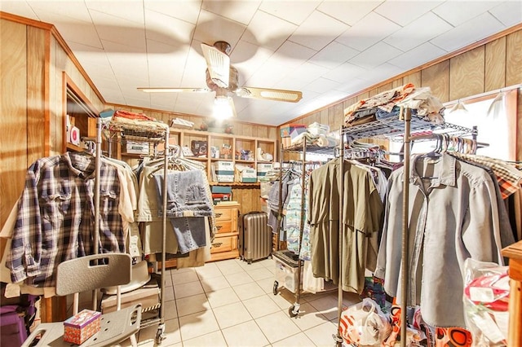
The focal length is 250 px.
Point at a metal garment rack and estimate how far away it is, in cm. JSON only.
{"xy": [150, 138], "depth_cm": 215.8}
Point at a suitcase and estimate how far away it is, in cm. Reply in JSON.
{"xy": [254, 237], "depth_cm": 319.2}
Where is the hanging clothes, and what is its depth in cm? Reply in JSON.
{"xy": [440, 233], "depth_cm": 121.1}
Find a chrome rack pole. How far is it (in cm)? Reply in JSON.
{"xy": [96, 199], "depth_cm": 150.8}
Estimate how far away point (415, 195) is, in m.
1.35
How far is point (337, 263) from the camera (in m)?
1.75
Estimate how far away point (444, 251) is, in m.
1.19
